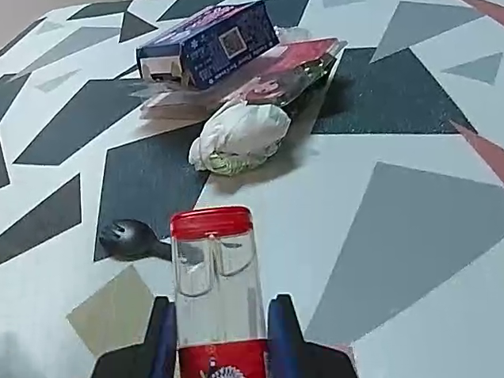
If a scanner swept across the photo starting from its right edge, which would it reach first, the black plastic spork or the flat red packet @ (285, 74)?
the flat red packet

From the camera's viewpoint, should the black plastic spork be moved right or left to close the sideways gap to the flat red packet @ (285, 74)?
right

